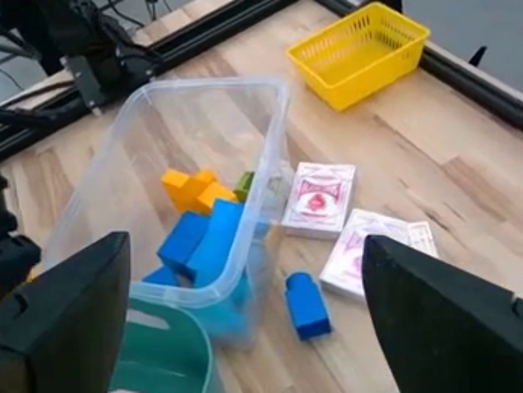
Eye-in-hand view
Question: How much jaw opening does the pink-white card seen at [320, 194] require? Tell me briefly.
Answer: Somewhere near 63 millimeters.

Question: How far into the scene is the pink-white card seen at [320, 194], counting from the camera? Tell me briefly.
Answer: Depth: 551 millimeters.

